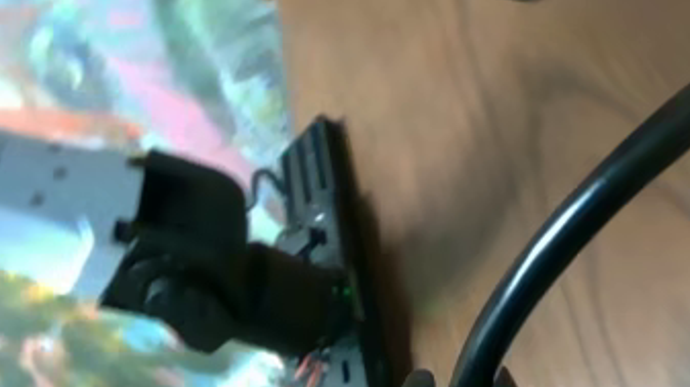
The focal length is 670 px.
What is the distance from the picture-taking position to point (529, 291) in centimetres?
8.5

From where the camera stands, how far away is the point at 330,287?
1.388 feet

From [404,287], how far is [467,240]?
0.057 metres

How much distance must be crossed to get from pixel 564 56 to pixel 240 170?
75.6 centimetres

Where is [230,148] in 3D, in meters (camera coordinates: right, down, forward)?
(-0.172, -0.069, 1.064)

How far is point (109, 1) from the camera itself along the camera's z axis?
2.958 feet

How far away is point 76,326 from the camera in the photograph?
1.349 metres

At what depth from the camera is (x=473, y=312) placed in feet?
1.216

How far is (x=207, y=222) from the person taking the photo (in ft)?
1.208

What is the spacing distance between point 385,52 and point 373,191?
0.143 meters

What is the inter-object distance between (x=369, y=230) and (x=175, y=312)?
0.171 m

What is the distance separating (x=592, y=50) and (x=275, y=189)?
1.011 ft

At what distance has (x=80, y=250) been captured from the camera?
13.08 inches

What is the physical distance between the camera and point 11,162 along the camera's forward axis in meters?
0.335

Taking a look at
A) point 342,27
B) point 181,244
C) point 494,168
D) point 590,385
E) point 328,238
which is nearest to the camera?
point 590,385

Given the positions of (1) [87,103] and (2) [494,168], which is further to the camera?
(1) [87,103]

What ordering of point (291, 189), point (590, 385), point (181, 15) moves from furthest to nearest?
point (181, 15) > point (291, 189) > point (590, 385)

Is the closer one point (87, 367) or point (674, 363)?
point (674, 363)

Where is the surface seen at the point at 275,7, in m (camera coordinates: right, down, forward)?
(-0.083, -0.232, 0.850)

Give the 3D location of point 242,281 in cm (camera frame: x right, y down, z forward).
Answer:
(-5.4, 4.8, 37.7)

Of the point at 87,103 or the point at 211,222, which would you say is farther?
the point at 87,103

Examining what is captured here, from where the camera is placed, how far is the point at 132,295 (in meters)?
0.347

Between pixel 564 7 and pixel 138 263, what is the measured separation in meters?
0.297
